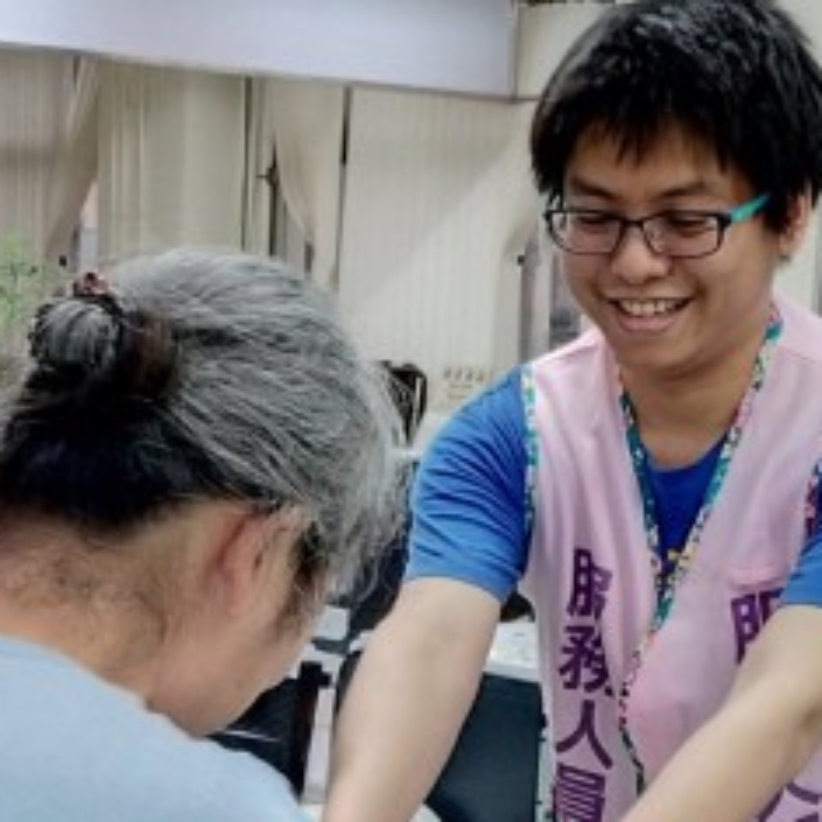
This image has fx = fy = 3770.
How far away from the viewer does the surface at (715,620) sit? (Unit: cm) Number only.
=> 279.1
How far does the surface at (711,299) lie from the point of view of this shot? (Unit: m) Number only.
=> 2.644
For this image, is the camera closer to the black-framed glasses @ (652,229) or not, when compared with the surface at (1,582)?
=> no
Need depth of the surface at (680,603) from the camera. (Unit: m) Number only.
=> 2.803
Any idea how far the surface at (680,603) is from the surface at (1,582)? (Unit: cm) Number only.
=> 95.4
